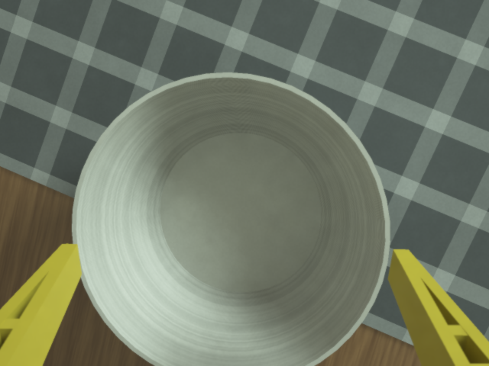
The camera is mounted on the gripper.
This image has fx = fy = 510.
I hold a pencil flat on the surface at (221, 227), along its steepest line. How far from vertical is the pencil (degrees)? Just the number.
90
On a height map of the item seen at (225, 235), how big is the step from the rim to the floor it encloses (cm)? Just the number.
3.6
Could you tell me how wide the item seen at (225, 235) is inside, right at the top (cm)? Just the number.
9.2
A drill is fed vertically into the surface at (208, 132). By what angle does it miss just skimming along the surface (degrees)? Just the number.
29
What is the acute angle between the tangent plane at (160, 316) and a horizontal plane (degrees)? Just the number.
65
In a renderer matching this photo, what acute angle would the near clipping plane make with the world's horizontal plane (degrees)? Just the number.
9
